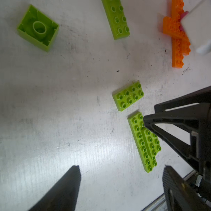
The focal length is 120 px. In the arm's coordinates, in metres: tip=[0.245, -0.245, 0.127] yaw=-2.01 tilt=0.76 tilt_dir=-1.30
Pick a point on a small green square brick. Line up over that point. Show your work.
Small green square brick: pixel (38, 28)
Where the gripper would land: (81, 139)
Error right in the image ≈ -0.054 m
Error up in the image ≈ 0.136 m
Image right, in the arm's axes = (cos(yaw), sin(yaw)) = (cos(-2.01), sin(-2.01)) = (-0.425, -0.905)
Image up, in the arm's axes = (-sin(yaw), cos(yaw)) = (0.905, -0.425)
Move = error right · image right + error up · image up = -0.054 · (-0.425, -0.905) + 0.136 · (0.905, -0.425) = (0.146, -0.009) m
New position = tip + move = (0.245, -0.245) + (0.146, -0.009) = (0.391, -0.254) m
Length of the move = √(0.146² + (-0.009)²) = 0.146 m
Lined up before the move (within 0.02 m)? 0.146 ≥ 0.02, so no
